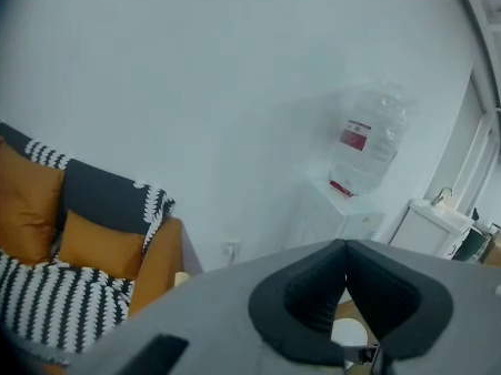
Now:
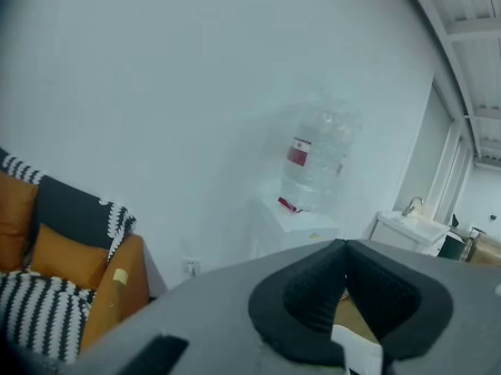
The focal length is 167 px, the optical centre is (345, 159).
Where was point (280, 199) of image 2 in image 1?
[332, 182]
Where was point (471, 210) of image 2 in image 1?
[492, 206]
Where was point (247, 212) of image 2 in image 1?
[293, 194]
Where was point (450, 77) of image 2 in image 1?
[486, 67]
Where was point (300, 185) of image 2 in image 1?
[356, 170]
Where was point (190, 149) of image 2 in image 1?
[240, 128]
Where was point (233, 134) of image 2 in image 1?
[287, 115]
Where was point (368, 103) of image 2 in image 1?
[414, 90]
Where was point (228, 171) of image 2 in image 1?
[279, 152]
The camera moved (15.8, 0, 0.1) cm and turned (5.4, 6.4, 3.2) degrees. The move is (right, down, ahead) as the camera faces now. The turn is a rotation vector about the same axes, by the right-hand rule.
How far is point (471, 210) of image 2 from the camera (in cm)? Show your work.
Same point in image 1: (492, 206)
Lens distortion: too large to triangulate
Depth ≈ 448.9 cm
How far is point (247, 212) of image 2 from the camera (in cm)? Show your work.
Same point in image 1: (293, 194)
Lens distortion: too large to triangulate
Depth ≈ 73.7 cm
